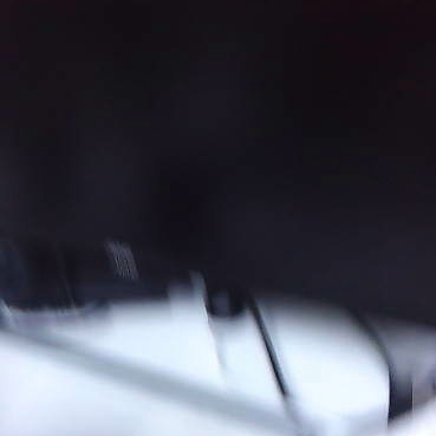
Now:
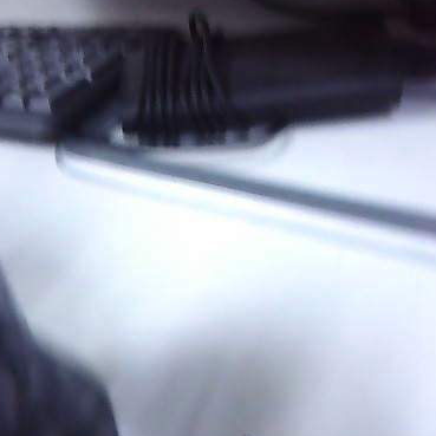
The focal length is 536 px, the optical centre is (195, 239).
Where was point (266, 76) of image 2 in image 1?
[95, 275]
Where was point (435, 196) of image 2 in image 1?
[172, 355]
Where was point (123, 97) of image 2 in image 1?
[9, 283]
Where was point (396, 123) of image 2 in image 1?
[167, 303]
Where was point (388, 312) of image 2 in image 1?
[134, 423]
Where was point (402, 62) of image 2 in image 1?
[169, 272]
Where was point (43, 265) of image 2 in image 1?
out of view
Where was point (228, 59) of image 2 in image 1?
[74, 262]
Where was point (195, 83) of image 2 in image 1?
[53, 278]
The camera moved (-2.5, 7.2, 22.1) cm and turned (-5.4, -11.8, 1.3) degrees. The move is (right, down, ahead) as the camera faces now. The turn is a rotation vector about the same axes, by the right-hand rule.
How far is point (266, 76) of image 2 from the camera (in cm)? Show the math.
Match in image 1: (95, 275)
Lens distortion: small
Without the rotation = (95, 275) rotated by (5.4, 11.8, -1.3) degrees = (207, 225)
Parallax in y = 225 - 76 = 149 px
Pixels from centre = 225 - 239 = -14 px
Depth = (focal length · move down - pixels from centre · move ahead) / parallax = (536 · 7.2 - (-14) · 22.1) / 149 = (3859.2 - (-309.4)) / 149 = 4168.6 / 149 = 28.0 cm
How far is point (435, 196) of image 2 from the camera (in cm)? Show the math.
Match in image 1: (172, 355)
Lens distortion: small
Without the rotation = (172, 355) rotated by (5.4, 11.8, -1.3) degrees = (285, 303)
Parallax in x = 285 - 435 = -150 px
Pixels from centre = 285 - 195 = 90 px
Depth = (focal length · move right - pixels from centre · move ahead) / parallax = (536 · (-2.5) - 90 · 22.1) / (-150) = (-1340 - 1989) / (-150) = -3329 / (-150) = 22.2 cm
